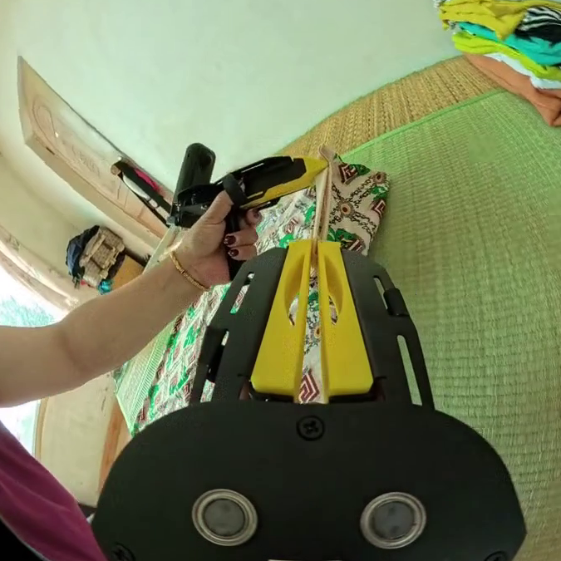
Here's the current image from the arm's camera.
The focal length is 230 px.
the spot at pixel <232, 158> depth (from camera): 88.4 cm
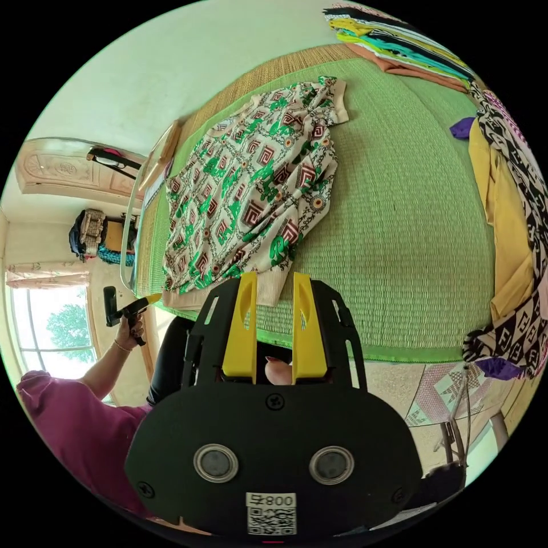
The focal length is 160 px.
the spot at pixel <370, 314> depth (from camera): 18.1 cm
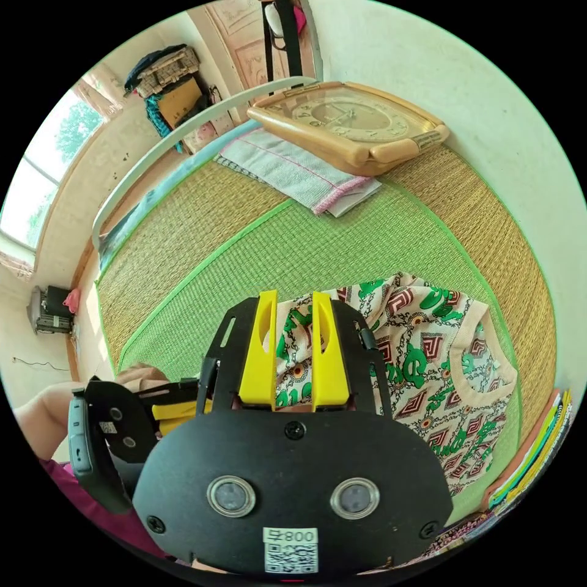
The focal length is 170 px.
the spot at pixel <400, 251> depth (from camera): 23.0 cm
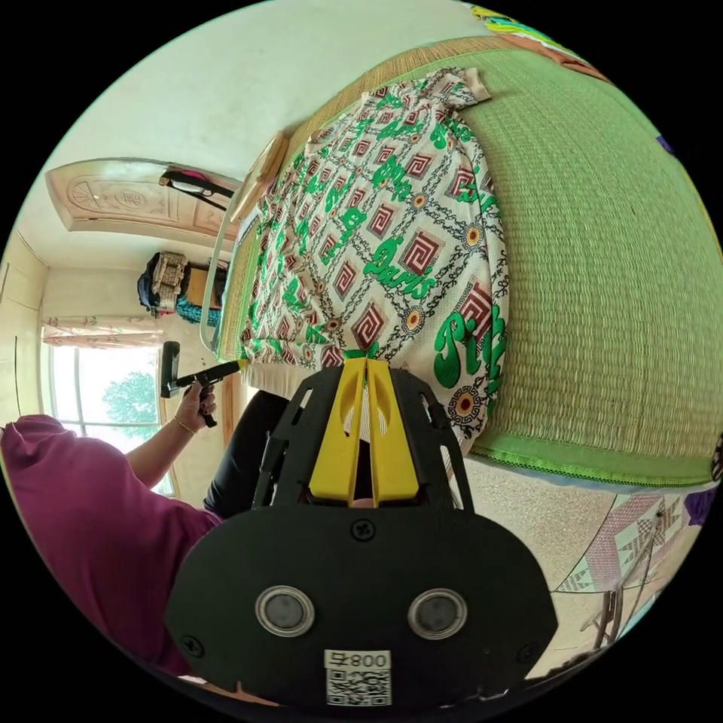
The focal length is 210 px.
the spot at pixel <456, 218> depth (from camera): 15.3 cm
